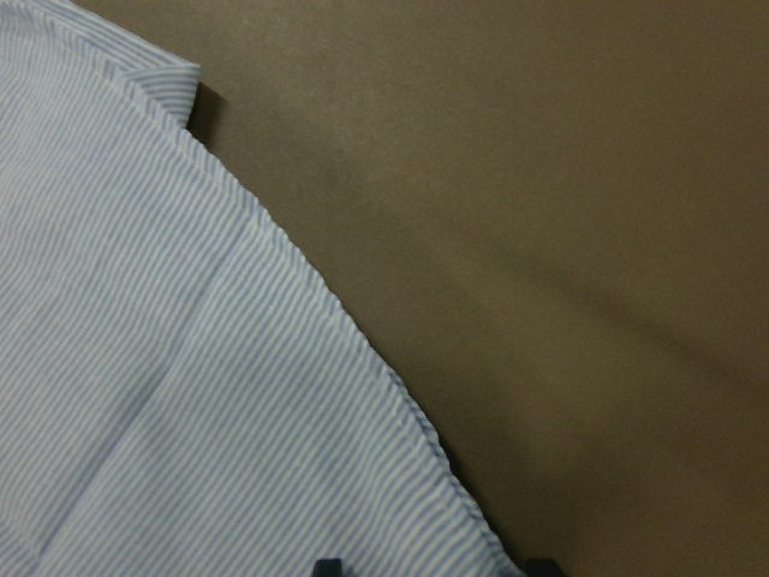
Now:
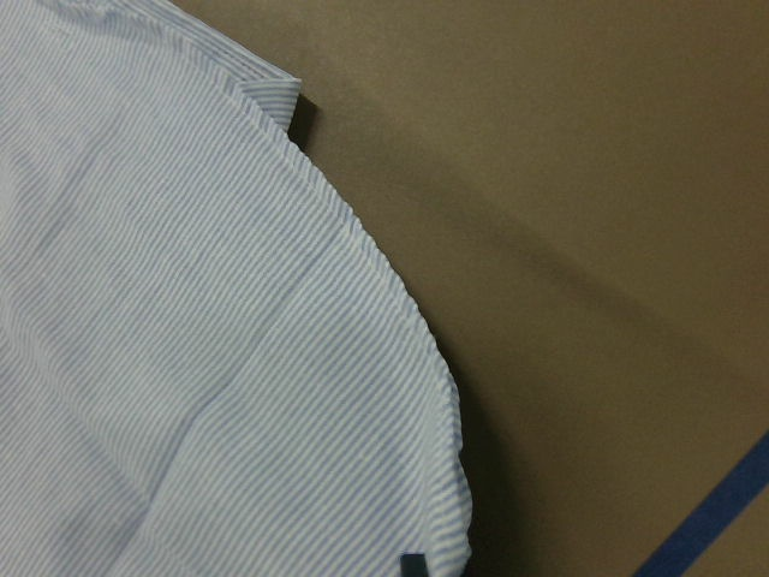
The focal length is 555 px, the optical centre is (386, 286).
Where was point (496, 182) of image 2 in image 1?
[575, 241]
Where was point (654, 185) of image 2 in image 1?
out of view
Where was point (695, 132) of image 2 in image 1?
out of view
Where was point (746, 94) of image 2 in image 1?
out of view
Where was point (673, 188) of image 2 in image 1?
out of view
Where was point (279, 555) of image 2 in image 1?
out of view
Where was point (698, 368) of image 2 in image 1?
out of view
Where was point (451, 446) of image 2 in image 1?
moved
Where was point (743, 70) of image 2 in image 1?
out of view
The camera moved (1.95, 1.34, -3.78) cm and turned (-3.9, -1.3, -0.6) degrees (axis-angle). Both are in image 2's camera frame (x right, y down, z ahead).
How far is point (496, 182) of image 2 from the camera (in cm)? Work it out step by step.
In image 1: (575, 241)
Lens distortion: small
Without the rotation = (575, 241) rotated by (3.9, 1.3, 0.6) degrees = (591, 204)
Parallax in x = 591 - 496 = 95 px
Pixels from centre = 591 - 386 = 205 px
Depth = (focal length * move right - pixels from centre * move ahead) / parallax = (555 * 1.95 - 205 * (-3.78)) / 95 = (1082.25 - (-774.9)) / 95 = 1857.15 / 95 = 19.5 cm
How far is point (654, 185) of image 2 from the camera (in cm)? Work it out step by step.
In image 1: out of view, so can't triangulate
Depth by eye: about 18.3 cm
